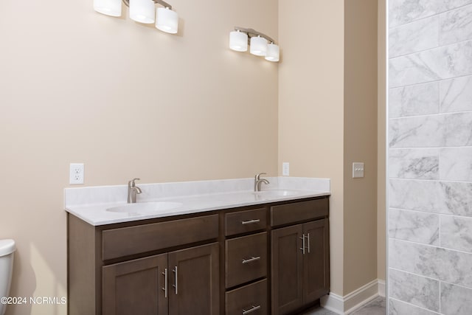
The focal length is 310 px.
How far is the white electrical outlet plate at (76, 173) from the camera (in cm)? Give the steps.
Opposite edges: (76, 163), (76, 184)
Actual span ~ 12.4 cm
Span in the image = 184 - 163 = 21 px
Depth = focal length * actual span / span in the image = 310 * 12.4 / 21 = 183.0 cm
